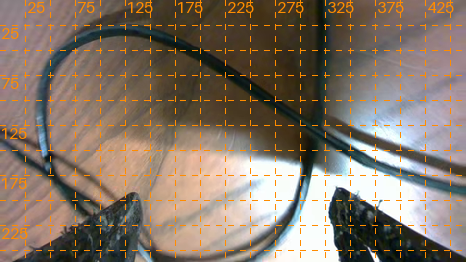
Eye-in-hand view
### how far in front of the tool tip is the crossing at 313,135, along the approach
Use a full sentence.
For the fingertips to be even with the crossing at 313,135, the arm must advance 0.025 m.

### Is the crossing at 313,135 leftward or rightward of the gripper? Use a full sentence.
Horizontally, the crossing at 313,135 is offset from the gripper to the right.

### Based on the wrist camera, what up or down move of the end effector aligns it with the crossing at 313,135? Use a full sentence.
In the end effector frame, the vertical misalignment between the approach axis and the crossing at 313,135 is 0.025 m up.

